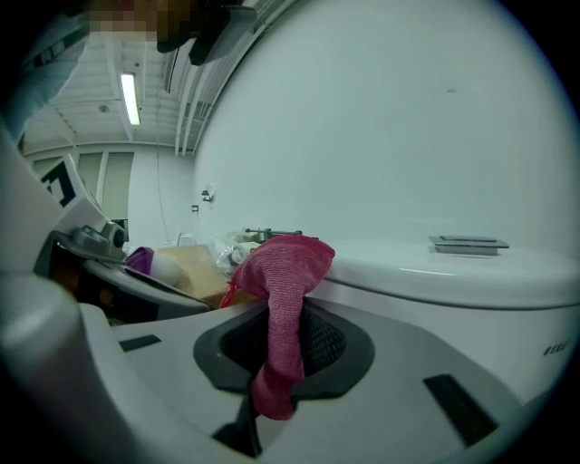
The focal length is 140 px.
- Calculate the distance from the cloth at pixel (281, 281) to pixel (171, 236). I need it in meters. A rough figure will do.
= 3.5
- What distance separates pixel (165, 230) from pixel (301, 294) (meters)? A rough figure will do.
= 3.6
- Give me the depth of the cloth at pixel (281, 281). I need it in meters. A rough figure will do.
= 0.1
- Compare pixel (181, 206) with pixel (242, 147): which one is closer to the camera?
= pixel (242, 147)
- How much distance separates the camera from pixel (301, 294) (meters)? A rough figure will do.
= 0.1
- How far away does pixel (171, 236) sit from the point where this was shot (meters)? A rough figure will do.
= 2.5
- Can you tell how far pixel (189, 198) is from the camera (meters)? A rough figure will do.
= 2.7
